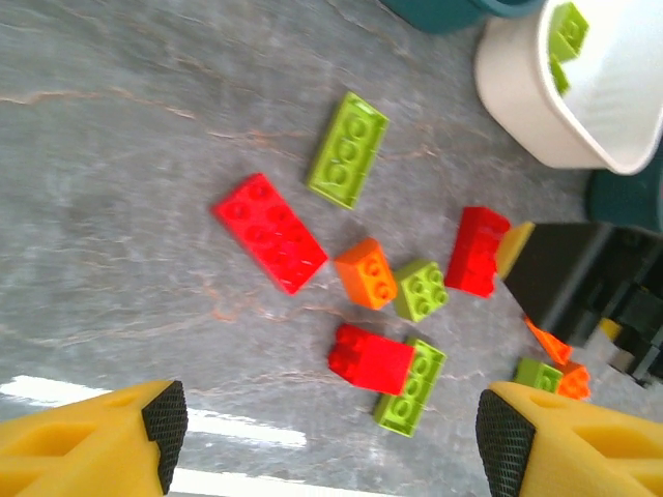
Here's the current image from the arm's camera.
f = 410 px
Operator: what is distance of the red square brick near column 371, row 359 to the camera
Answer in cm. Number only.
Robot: 24.1
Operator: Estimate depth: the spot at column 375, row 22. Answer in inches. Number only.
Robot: 10.3
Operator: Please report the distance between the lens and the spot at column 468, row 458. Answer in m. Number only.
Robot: 0.338
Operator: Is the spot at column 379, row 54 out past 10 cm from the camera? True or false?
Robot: true
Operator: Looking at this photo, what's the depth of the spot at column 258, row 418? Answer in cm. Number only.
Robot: 24.3
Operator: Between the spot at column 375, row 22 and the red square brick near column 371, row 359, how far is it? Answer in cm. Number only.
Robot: 21.4
